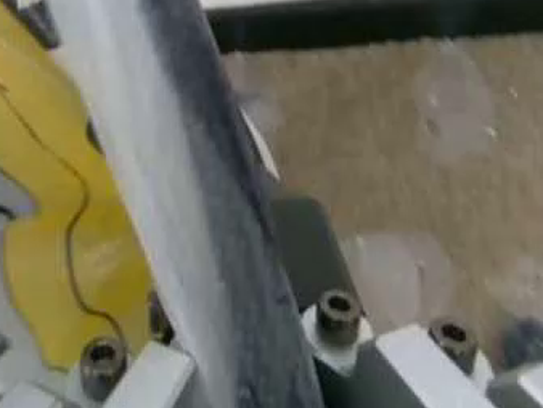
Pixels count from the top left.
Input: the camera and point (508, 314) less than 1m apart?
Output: Yes.
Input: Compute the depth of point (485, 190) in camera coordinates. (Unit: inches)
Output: 19.6in.
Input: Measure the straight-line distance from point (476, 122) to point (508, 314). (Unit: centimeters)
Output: 13.7cm.
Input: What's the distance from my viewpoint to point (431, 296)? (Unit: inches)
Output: 18.6in.
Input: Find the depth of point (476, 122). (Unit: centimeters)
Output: 52.0cm.
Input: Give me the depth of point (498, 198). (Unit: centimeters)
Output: 49.3cm.
